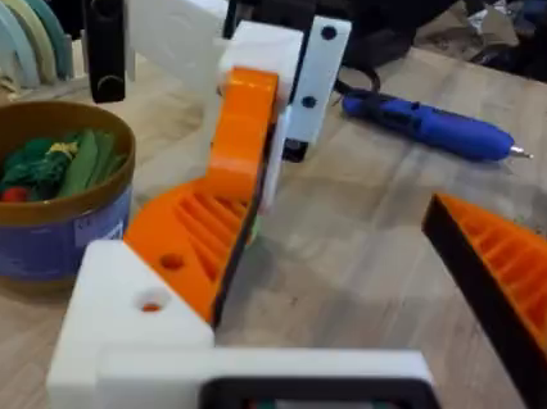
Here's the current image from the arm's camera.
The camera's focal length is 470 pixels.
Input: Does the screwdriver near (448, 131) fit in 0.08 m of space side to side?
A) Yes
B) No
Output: A)
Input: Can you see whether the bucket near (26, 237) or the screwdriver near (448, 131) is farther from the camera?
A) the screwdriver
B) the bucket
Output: A)
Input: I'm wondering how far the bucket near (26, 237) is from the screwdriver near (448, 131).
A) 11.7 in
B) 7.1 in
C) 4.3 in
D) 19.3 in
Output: D)
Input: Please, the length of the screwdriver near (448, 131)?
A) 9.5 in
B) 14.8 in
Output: A)
